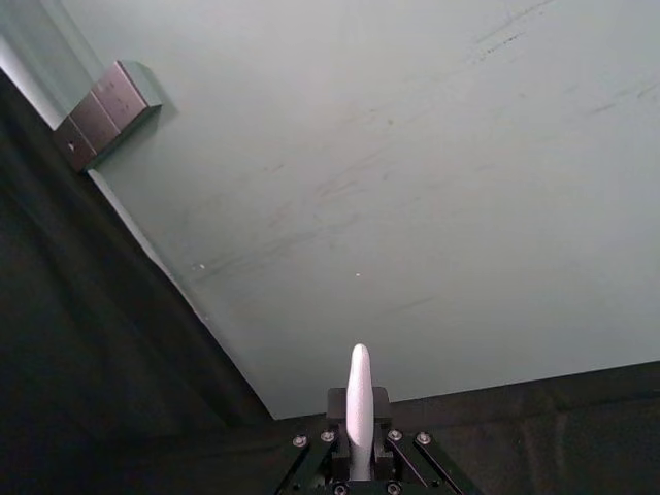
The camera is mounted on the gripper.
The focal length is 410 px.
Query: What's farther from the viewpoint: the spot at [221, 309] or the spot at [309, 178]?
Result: spot at [221, 309]
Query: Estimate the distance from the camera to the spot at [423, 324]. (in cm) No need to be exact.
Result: 75
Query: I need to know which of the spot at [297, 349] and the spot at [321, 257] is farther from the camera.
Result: spot at [297, 349]
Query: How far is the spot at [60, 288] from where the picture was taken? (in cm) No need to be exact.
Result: 82
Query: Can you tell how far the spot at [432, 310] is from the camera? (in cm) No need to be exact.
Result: 73
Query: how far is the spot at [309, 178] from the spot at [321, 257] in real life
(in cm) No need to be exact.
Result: 15
